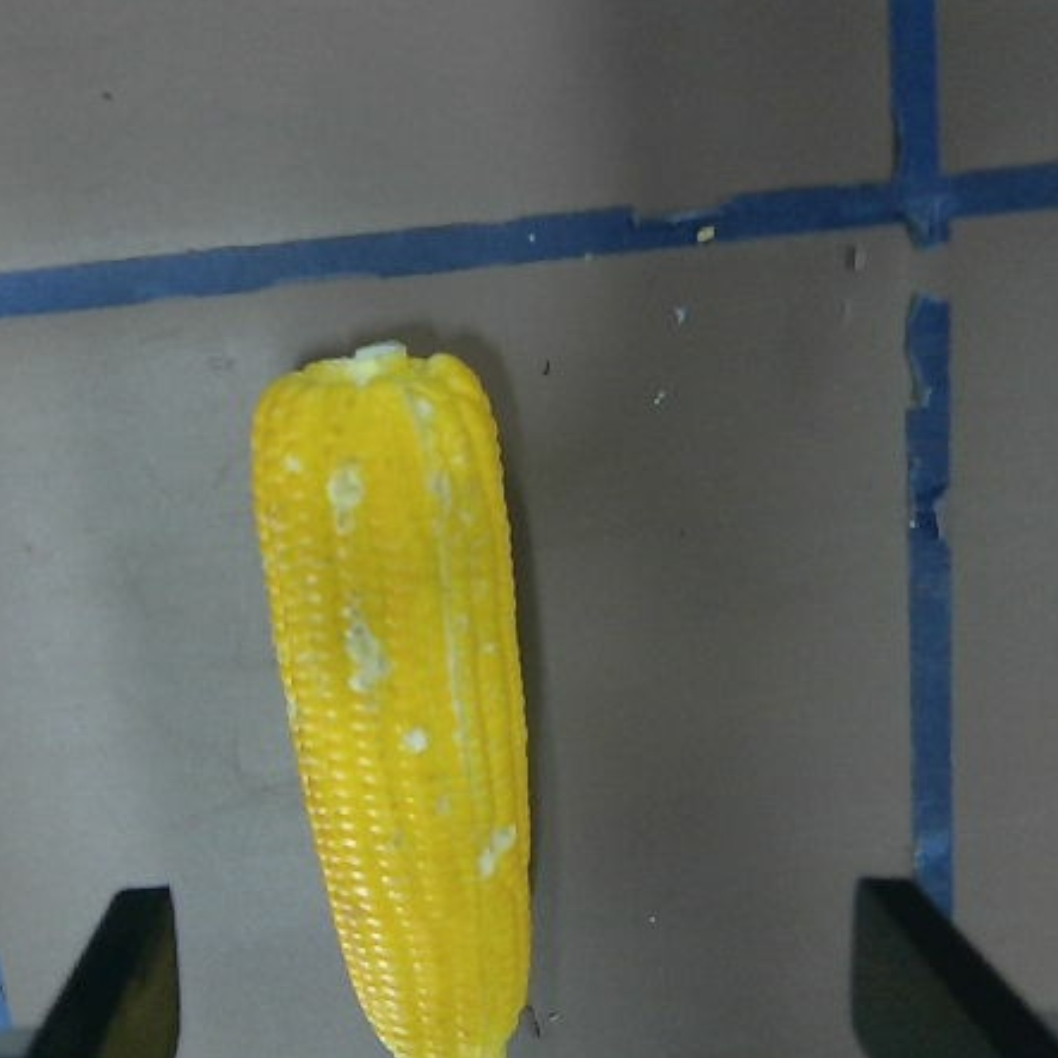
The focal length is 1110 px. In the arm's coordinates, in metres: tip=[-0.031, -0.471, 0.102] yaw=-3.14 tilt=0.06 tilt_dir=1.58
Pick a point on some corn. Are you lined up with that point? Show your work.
Corn: pixel (378, 478)
Where the gripper would land: (483, 745)
Gap right in the picture ≈ -0.019 m
Gap up in the picture ≈ 0.055 m
Picture right, in the arm's axes = (cos(yaw), sin(yaw)) = (cos(-3.14), sin(-3.14)) = (-1.000, -0.002)
Picture up, in the arm's axes = (-sin(yaw), cos(yaw)) = (0.002, -1.000)
Move = gap right * picture right + gap up * picture up = -0.019 * (-1.000, -0.002) + 0.055 * (0.002, -1.000) = (0.019, -0.055) m
New position = tip + move = (-0.031, -0.471) + (0.019, -0.055) = (-0.012, -0.526) m
Distance to move = sqrt(0.019^2 + (-0.055)^2) = 0.058 m
Lined up (within 0.02 m)? 0.058 >= 0.02, so no
